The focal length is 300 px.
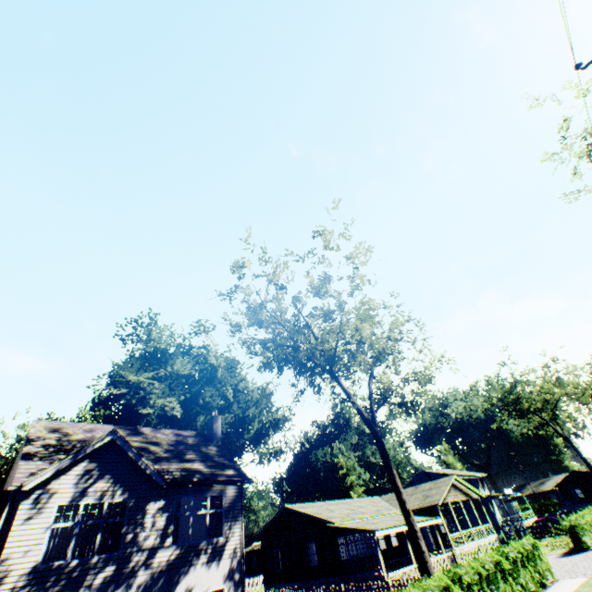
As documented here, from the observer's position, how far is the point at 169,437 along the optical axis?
20500 millimetres

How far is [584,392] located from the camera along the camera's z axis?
65.0 metres

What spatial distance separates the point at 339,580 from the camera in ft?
76.6

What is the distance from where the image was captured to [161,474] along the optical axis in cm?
1482

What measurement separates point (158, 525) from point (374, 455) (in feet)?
203

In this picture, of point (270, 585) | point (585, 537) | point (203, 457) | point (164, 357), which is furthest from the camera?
point (164, 357)

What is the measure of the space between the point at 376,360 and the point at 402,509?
10.8 meters

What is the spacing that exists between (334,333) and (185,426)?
113ft

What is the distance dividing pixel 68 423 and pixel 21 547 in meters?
8.08

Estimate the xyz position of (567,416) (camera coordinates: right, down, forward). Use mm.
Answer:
(47006, 20900, 51250)

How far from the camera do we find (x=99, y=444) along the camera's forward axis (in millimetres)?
13992

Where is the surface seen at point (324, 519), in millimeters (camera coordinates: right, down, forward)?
(2422, 19174, 25406)

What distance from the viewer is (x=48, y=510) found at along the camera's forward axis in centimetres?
1209

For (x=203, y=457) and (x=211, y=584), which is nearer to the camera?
(x=211, y=584)

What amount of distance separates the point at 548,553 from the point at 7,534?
34274 mm

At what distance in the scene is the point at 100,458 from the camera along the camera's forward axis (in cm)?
1413

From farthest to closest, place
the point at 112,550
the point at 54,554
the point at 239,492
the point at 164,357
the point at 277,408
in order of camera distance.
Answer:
1. the point at 277,408
2. the point at 164,357
3. the point at 239,492
4. the point at 112,550
5. the point at 54,554

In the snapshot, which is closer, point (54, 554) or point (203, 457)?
point (54, 554)

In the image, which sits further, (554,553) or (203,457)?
(554,553)

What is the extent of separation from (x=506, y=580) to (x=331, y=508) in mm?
19964

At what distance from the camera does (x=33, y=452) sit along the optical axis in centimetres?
1416

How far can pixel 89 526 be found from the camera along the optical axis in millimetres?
12859

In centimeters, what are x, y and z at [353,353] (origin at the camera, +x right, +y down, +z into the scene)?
(476, 476, 2436)
